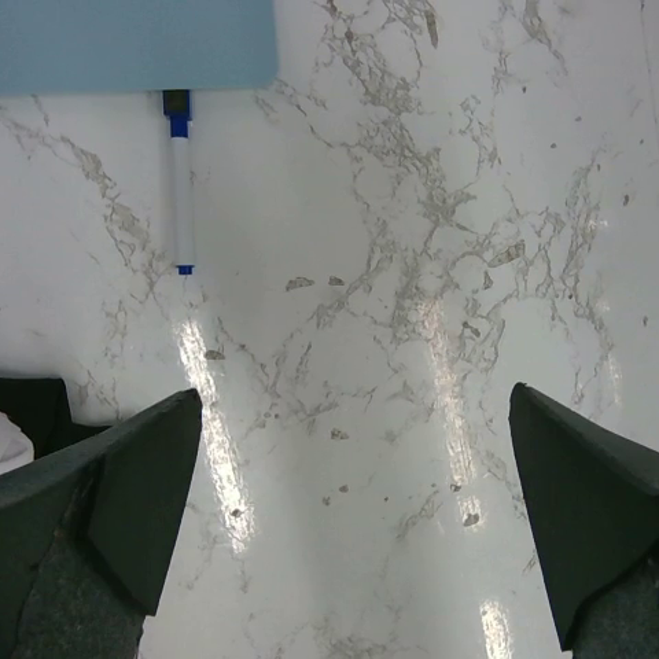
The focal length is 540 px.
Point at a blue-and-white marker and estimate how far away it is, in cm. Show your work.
Position in the image: (176, 102)
Edges: (176, 90), (182, 273)
Apparent size = √((182 - 176)² + (273 - 90)²) = 183 px
Physical size ≈ 9.4 cm
Distance = focal length × physical size / apparent size = 540 × 9.4 / 183 = 27.7 cm
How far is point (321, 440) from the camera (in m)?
0.317
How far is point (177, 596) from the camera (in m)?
0.312
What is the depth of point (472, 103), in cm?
31.2
